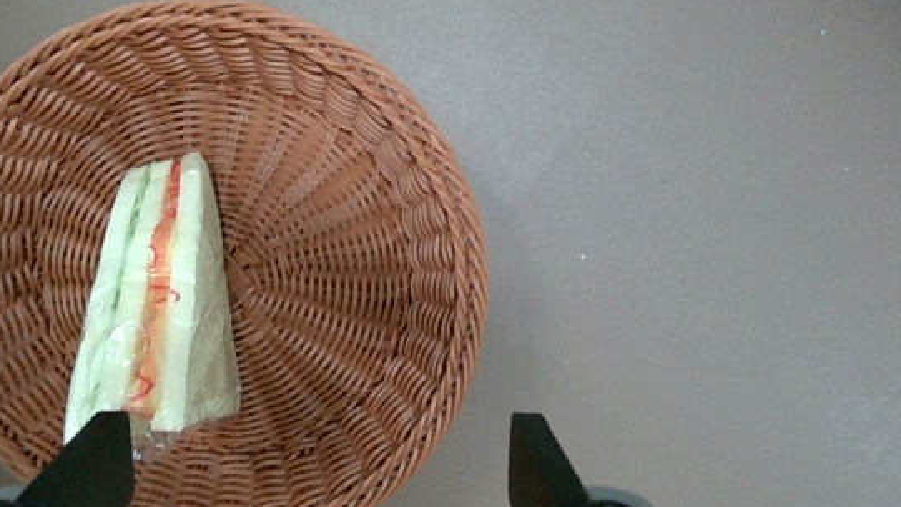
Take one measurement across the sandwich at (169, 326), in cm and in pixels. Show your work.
Actual span ≈ 14.8 cm
Endpoints: (142, 453), (206, 159)
Span in pixels = √((206 - 142)² + (453 - 159)²) = 301 px
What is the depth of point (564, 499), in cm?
11.2
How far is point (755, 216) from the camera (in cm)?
37.3
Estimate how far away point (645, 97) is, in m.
0.365
